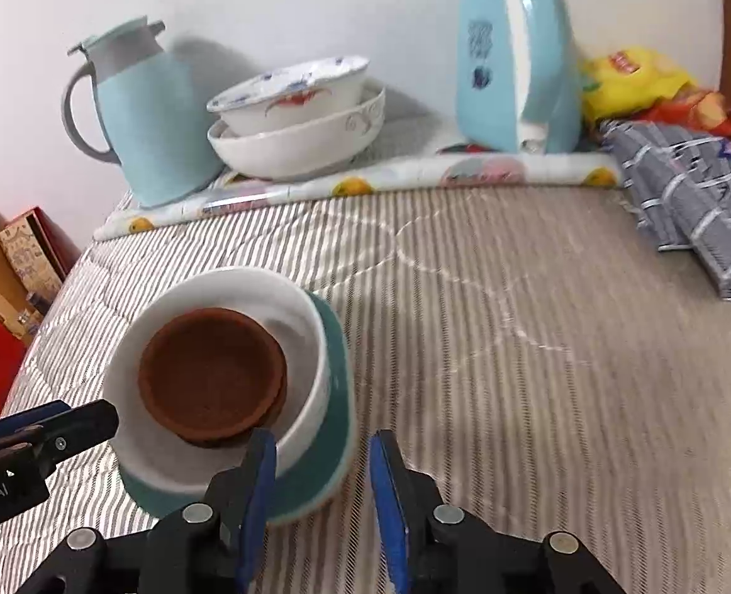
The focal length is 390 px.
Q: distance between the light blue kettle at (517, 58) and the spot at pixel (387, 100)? The light blue kettle at (517, 58) and the spot at pixel (387, 100) sit about 0.219 metres from each other.
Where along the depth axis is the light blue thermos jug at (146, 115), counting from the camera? Looking through the camera, the light blue thermos jug at (146, 115) is about 0.350 metres away.
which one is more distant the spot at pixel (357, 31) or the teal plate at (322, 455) Of the spot at pixel (357, 31) and the teal plate at (322, 455), the one sitting further away is the spot at pixel (357, 31).
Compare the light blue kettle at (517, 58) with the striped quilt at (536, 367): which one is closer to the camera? Of the light blue kettle at (517, 58) and the striped quilt at (536, 367), the lower depth value goes to the striped quilt.
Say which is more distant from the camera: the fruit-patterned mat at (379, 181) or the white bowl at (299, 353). When the fruit-patterned mat at (379, 181) and the white bowl at (299, 353) are compared by camera distance, the farther is the fruit-patterned mat.
